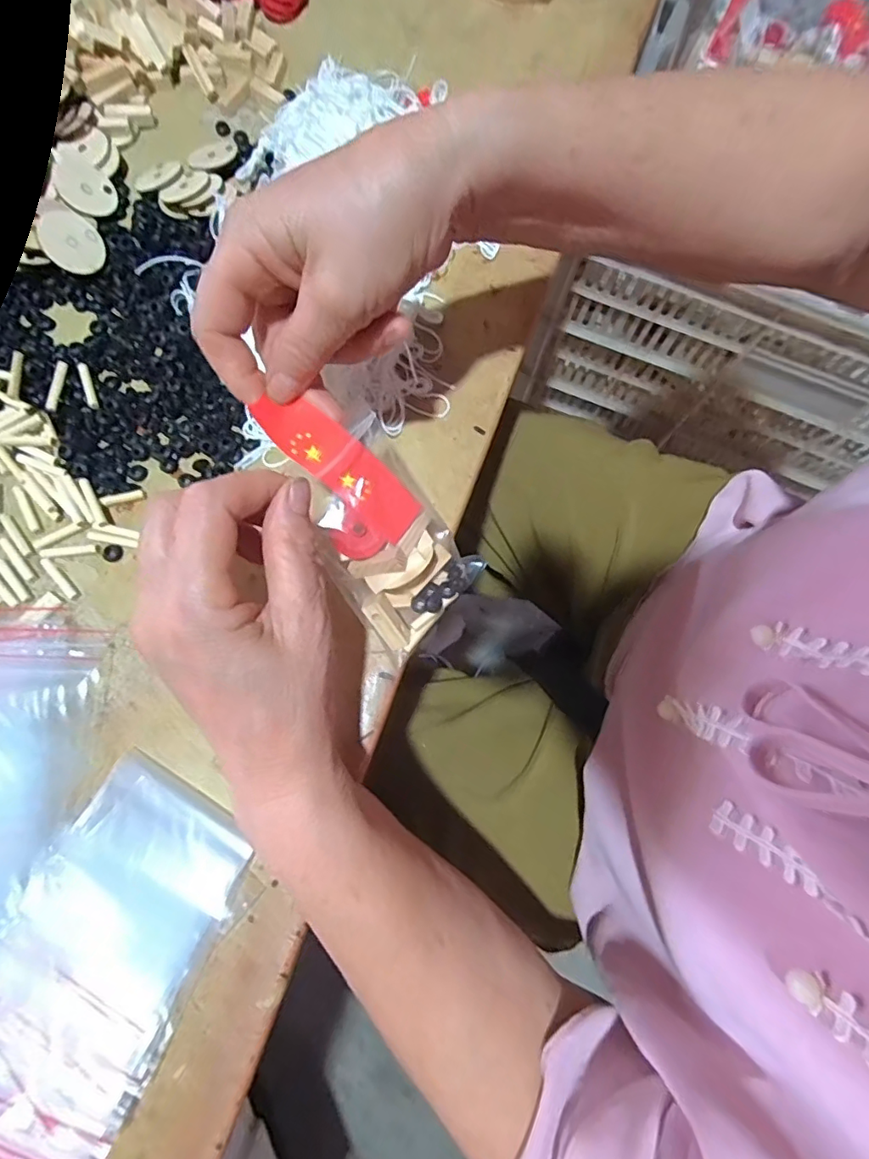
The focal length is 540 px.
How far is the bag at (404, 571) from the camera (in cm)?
27.3
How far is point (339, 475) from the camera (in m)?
0.248
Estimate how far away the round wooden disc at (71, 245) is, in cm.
32.9
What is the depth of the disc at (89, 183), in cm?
34.6
